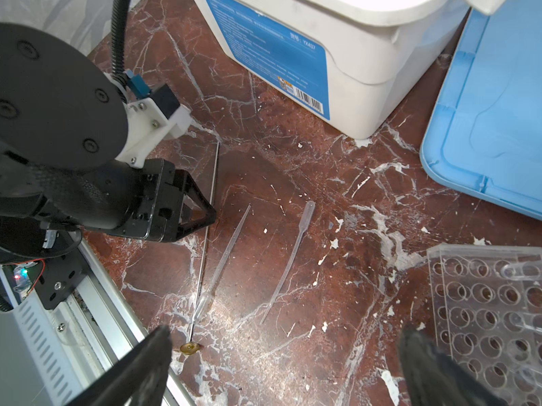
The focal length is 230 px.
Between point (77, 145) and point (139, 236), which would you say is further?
point (139, 236)

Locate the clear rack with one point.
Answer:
(486, 316)

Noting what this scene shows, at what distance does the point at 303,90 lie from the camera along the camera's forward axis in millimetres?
265

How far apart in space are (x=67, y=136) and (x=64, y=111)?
0.011 metres

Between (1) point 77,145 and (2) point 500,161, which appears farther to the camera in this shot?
(2) point 500,161

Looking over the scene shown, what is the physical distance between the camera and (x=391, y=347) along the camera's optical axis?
216mm

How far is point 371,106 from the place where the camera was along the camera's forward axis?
0.213 meters

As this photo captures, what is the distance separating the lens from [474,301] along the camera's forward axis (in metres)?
0.185

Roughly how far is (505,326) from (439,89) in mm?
246

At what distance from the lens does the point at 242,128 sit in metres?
0.333

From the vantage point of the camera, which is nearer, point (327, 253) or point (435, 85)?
point (327, 253)

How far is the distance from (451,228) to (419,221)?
0.030 metres

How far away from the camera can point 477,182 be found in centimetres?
22.9

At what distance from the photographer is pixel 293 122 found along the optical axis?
31.4cm

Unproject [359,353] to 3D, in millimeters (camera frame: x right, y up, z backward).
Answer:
(88, -139, -221)

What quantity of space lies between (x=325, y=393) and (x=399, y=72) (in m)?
0.284

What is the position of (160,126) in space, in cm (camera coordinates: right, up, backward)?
(-10.6, 6.9, -22.8)

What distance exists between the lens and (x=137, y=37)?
0.456m
